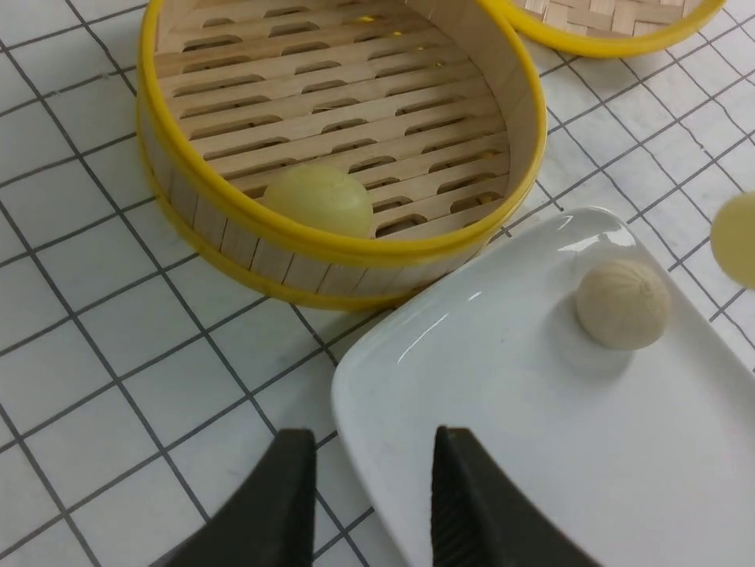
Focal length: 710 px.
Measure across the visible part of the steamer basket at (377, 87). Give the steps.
Actual size: about 20.6 cm
Opposite edges: (144, 154), (541, 154)
Size in the image = 541 - 144 = 397 px
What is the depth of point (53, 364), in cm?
33.1
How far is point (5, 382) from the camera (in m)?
0.322
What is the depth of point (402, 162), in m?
0.400
